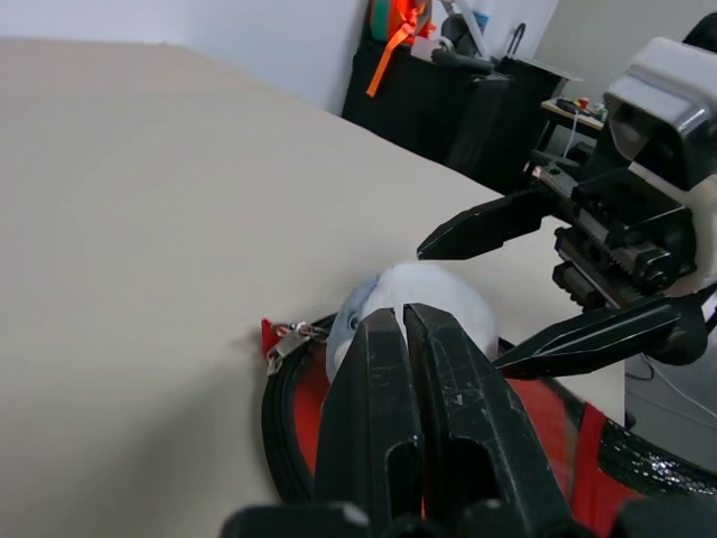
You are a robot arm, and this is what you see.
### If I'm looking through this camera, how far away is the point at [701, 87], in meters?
0.141 meters, roughly.

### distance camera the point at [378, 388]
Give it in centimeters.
Somewhere near 6.6 centimeters.

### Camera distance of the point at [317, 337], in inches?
The camera is 9.3 inches from the point at [317, 337].

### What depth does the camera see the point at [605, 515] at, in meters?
It's roughly 0.189 meters from the lens.

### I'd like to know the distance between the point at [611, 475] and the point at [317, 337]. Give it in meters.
About 0.162 meters.

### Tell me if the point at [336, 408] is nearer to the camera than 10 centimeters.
Yes.

